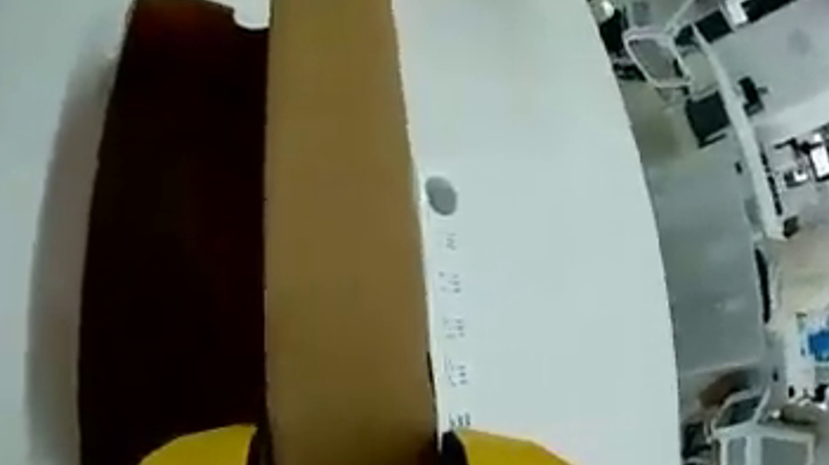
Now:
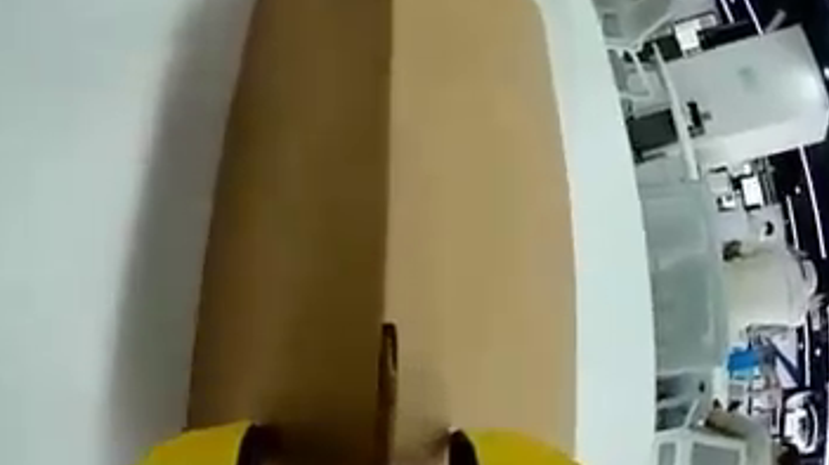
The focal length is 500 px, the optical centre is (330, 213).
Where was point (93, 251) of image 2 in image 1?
[31, 300]
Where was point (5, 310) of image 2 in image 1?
out of view
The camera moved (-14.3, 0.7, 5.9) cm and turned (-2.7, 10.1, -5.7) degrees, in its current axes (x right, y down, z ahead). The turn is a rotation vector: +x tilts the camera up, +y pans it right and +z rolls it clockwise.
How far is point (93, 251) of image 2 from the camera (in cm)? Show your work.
Match in image 1: (31, 300)
Lens distortion: too large to triangulate
Depth ≈ 16.8 cm
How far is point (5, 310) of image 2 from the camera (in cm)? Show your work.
Match in image 1: out of view, so can't triangulate
Depth ≈ 14.1 cm
